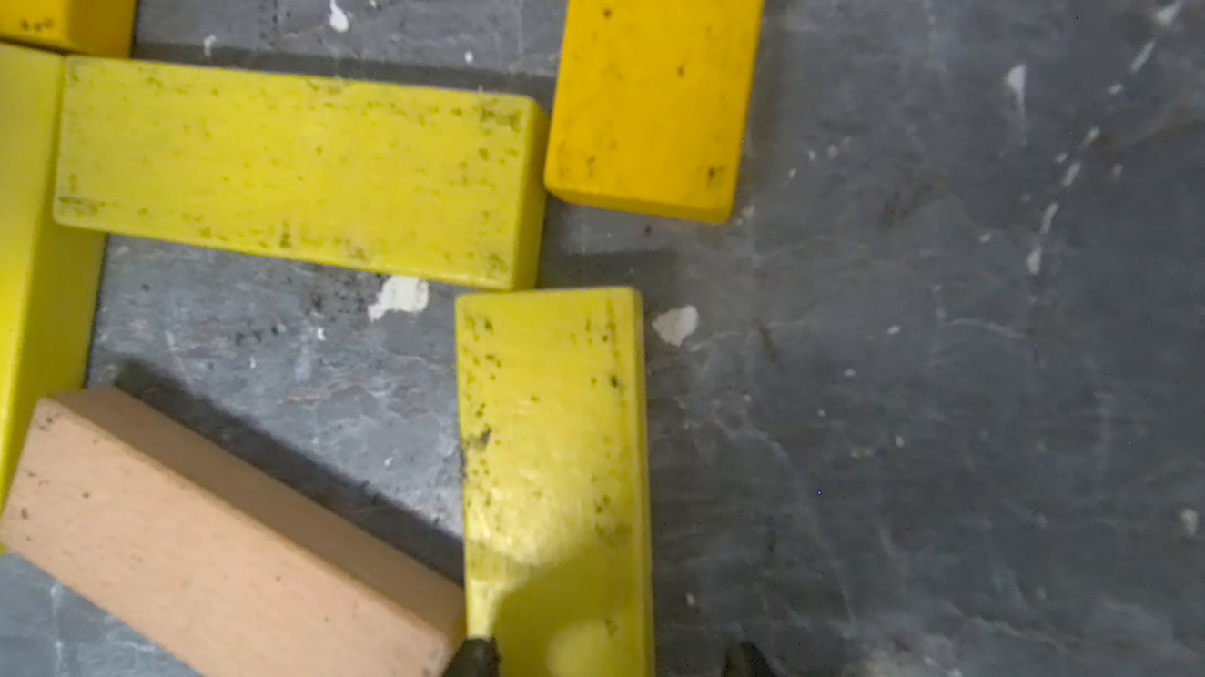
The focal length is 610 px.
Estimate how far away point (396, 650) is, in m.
0.101
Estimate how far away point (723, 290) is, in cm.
10.3
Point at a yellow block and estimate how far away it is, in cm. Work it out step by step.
Position in the image: (553, 409)
Opposite edges: (466, 583), (650, 576)
Apparent span = √((650 - 466)² + (583 - 576)²) = 184 px
Physical span ≈ 2.9 cm
Distance = focal length × physical span / apparent span = 610 × 2.9 / 184 = 9.6 cm
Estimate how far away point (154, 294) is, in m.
0.123
